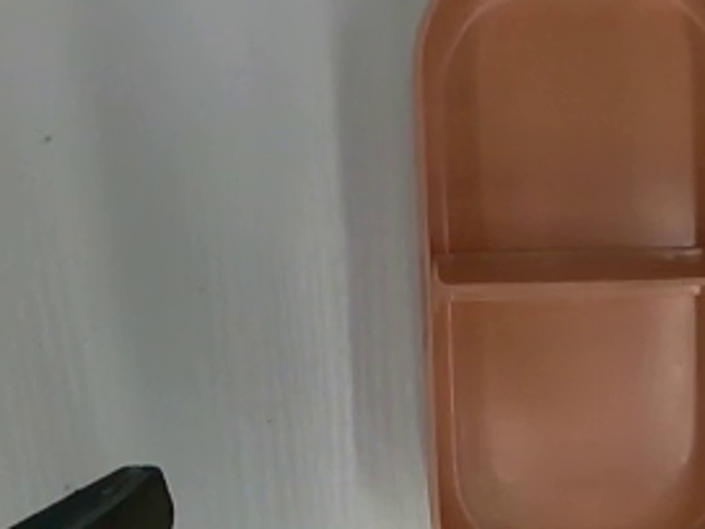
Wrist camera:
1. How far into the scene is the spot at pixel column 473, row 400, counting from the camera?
299 mm
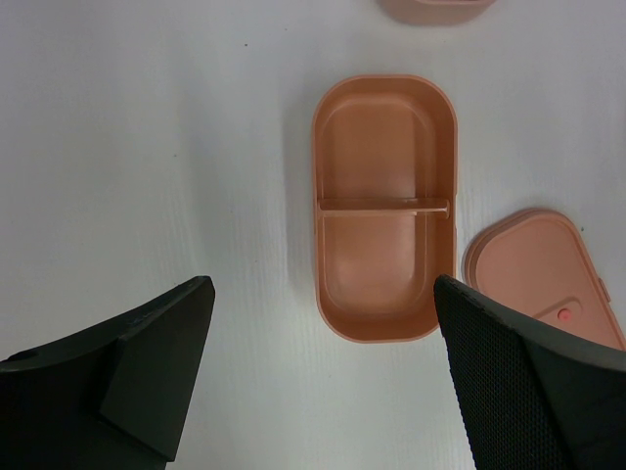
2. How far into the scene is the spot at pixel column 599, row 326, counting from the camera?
324 mm
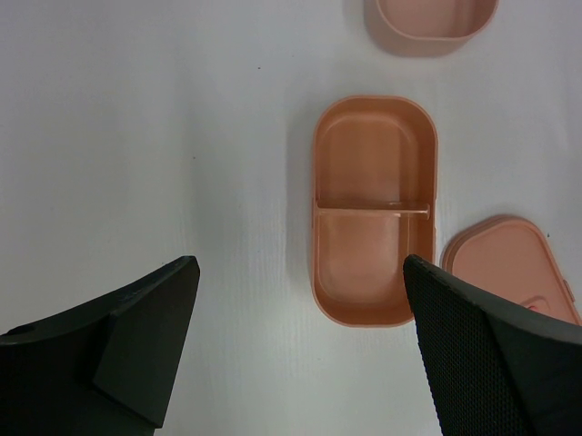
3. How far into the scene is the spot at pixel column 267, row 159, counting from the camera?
325 mm
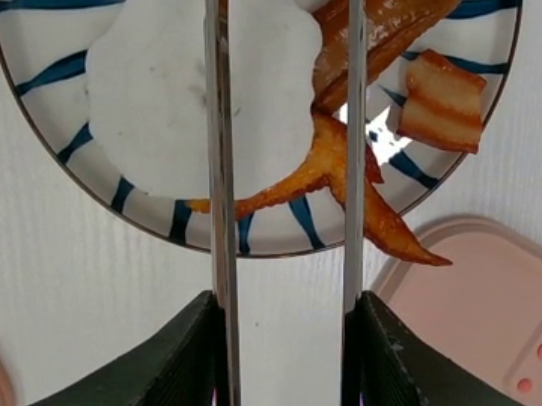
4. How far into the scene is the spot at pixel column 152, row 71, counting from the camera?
224 mm
